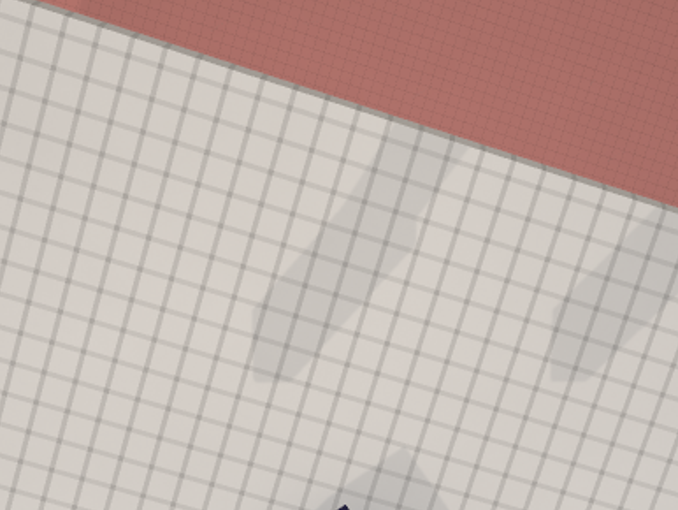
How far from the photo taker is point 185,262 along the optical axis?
0.134m

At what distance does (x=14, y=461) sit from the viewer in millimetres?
134

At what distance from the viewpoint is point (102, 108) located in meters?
0.132

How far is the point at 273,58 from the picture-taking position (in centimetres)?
86.4

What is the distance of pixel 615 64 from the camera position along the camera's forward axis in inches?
34.61

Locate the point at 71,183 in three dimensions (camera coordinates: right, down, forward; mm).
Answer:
(-67, -18, 133)

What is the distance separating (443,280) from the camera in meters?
0.136

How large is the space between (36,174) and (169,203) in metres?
0.034

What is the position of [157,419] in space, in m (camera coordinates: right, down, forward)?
(-0.048, 0.043, 0.135)

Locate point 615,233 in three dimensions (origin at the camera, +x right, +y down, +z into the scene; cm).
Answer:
(7.1, -0.5, 13.7)

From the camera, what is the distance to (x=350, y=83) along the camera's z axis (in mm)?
868

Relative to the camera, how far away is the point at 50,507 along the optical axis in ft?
0.442

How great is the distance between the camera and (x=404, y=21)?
868mm
